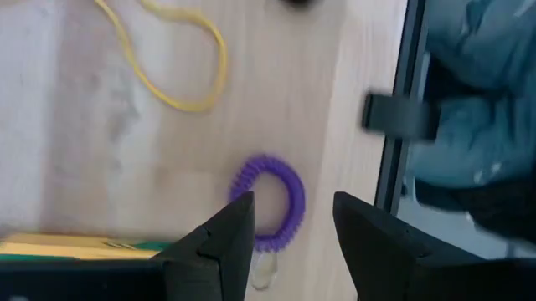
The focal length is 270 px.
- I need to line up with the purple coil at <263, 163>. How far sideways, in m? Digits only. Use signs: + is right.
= -0.014
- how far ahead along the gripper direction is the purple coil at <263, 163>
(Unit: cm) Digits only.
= 4.1
